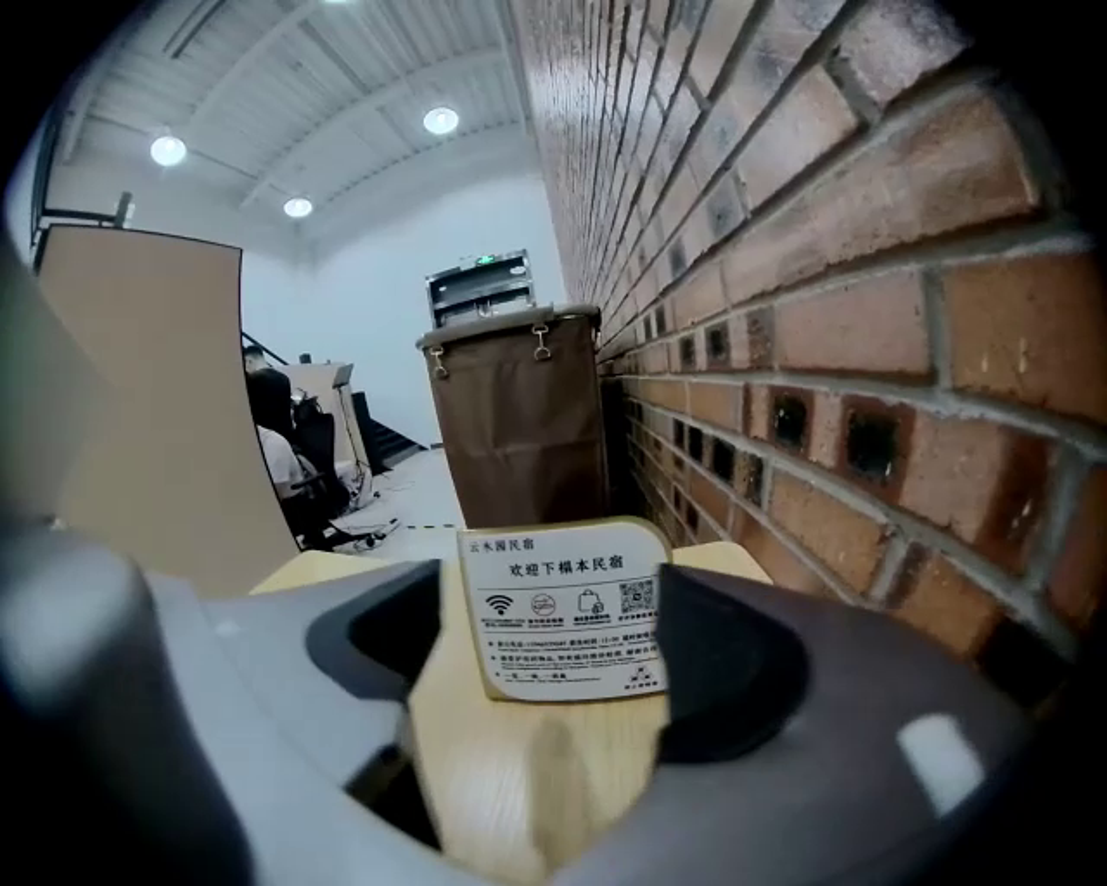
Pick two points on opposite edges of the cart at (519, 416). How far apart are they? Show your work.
Actual size ≈ 36.7 cm
Opposite edges: (438, 422), (601, 411)
Size in the image = √((601 − 438)² + (422 − 411)²) = 163 px
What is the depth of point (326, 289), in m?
4.089
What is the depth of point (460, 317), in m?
4.389
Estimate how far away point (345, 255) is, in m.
3.926
